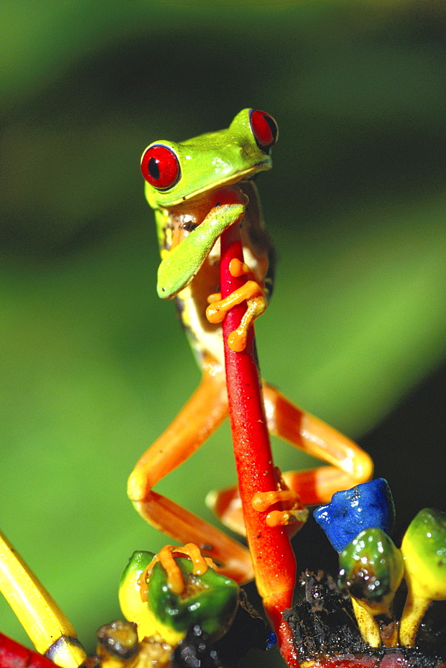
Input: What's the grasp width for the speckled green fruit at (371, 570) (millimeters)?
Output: 10 mm
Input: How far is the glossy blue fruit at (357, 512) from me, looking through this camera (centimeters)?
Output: 18.7 cm
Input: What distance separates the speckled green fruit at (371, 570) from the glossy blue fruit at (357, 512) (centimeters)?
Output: 1.5 cm
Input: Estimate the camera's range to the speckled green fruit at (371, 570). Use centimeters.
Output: 17.4 cm
